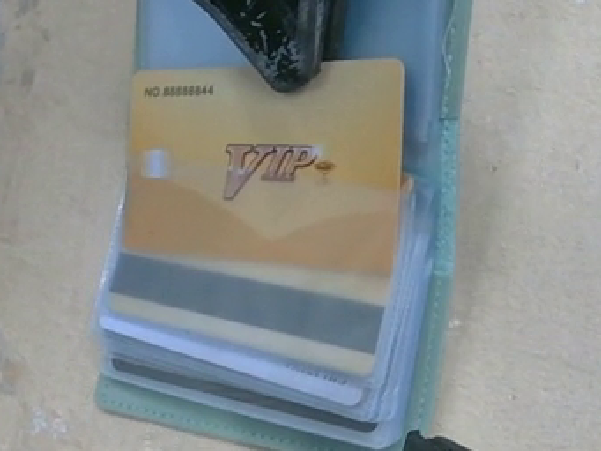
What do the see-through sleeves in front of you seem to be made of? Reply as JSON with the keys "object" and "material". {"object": "see-through sleeves", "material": "clear plastic"}
How far into the scene is the tan-orange card at (270, 192), counting from the camera? ~0.21 m.
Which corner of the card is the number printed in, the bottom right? No, the number is printed in the card's top left corner, not the bottom right.
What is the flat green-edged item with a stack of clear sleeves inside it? It is a card holder with clear plastic sleeves for cards.
